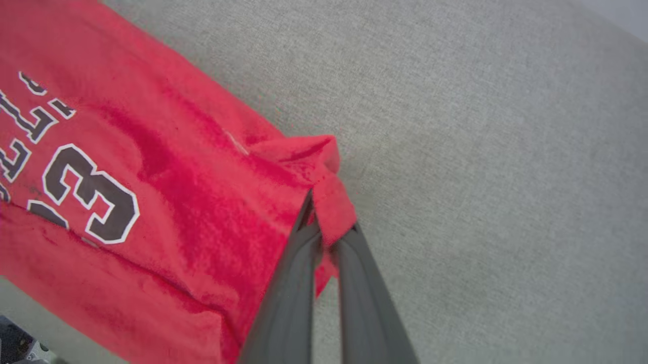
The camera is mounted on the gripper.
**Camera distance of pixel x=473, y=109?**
18.8 centimetres

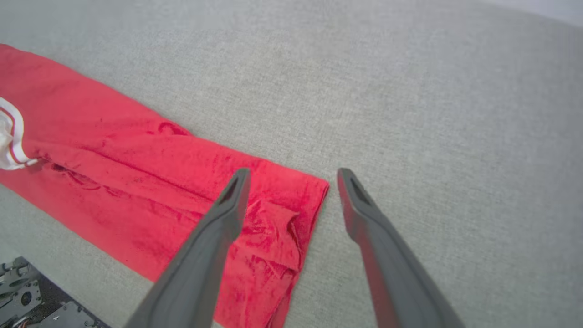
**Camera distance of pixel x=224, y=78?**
24.3 centimetres

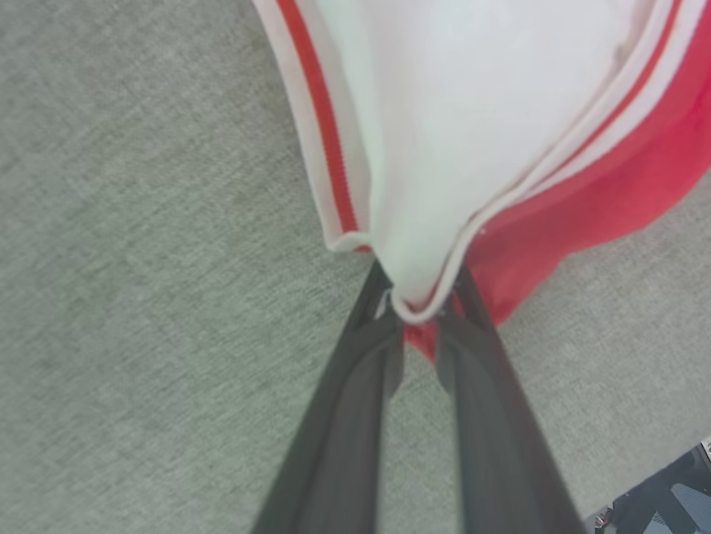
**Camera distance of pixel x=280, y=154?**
10.9 centimetres

